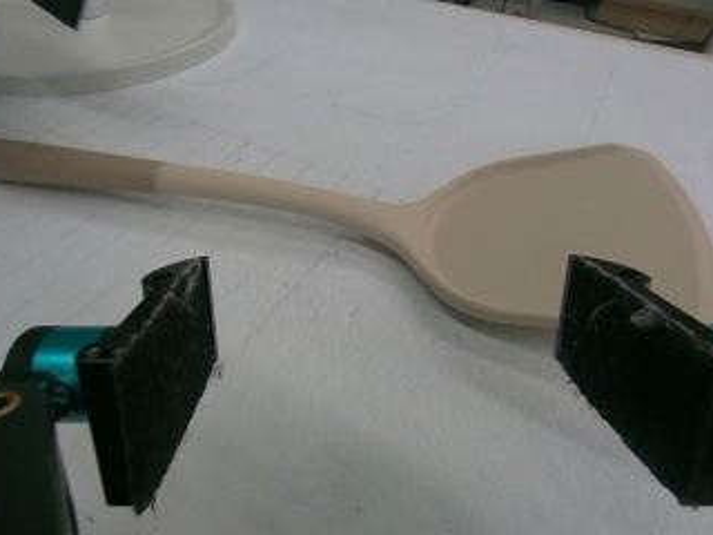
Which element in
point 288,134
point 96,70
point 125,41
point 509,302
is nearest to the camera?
point 509,302

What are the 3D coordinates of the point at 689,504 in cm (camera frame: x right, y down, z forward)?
(4.8, 3.4, 7.1)

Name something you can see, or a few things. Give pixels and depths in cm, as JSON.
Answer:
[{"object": "spatula", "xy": [533, 235], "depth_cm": 18.1}]

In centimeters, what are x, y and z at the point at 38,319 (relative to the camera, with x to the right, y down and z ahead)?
(-11.2, 1.9, 16.5)

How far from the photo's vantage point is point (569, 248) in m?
0.17

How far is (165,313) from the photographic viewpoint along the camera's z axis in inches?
3.12

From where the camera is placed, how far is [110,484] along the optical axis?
66 mm

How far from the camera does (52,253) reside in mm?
189

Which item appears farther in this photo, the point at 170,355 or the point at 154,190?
the point at 154,190

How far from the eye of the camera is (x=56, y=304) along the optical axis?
0.17m

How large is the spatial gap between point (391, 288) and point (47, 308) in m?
0.12

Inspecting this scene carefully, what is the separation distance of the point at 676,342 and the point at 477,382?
3.48 inches

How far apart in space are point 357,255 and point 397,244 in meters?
0.02

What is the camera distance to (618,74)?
12.91 inches

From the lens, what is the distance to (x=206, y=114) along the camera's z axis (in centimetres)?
27.0

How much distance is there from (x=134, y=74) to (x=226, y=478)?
0.26 metres

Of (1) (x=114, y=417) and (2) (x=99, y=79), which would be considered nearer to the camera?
(1) (x=114, y=417)

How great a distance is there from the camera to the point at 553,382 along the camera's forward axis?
15.8cm
